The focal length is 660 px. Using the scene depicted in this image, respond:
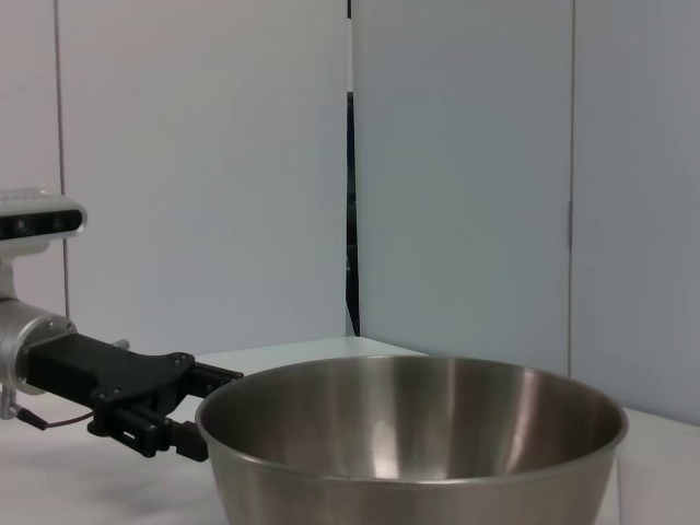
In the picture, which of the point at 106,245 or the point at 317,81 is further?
the point at 317,81

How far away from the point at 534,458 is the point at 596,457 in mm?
116

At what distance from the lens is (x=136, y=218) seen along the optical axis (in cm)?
86.2

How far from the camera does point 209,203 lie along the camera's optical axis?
917mm

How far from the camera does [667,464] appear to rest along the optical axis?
1.730 ft

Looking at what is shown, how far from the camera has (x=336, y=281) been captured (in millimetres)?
1052

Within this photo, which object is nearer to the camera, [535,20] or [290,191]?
[535,20]

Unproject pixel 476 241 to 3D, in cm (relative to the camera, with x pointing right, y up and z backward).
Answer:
(15.0, 2.9, -83.4)

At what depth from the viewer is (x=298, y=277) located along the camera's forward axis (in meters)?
1.010

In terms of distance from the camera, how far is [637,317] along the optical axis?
2.163ft

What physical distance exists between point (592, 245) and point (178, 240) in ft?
1.728

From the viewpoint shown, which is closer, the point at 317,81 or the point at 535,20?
the point at 535,20

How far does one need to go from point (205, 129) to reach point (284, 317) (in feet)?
0.982

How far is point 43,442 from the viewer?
0.560 metres

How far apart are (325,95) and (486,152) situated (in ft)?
1.019

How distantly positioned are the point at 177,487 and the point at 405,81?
0.640m

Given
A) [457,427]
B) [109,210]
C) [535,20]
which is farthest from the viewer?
[109,210]

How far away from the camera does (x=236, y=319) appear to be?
95.9cm

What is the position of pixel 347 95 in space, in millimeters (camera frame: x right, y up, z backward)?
(-16, 262, -1030)

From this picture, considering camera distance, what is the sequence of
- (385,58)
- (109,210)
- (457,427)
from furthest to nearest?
(385,58), (109,210), (457,427)

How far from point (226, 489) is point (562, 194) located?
529mm

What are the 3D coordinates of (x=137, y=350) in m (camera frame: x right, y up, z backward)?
(-0.291, -0.114, -0.880)

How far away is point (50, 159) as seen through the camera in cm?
79.8
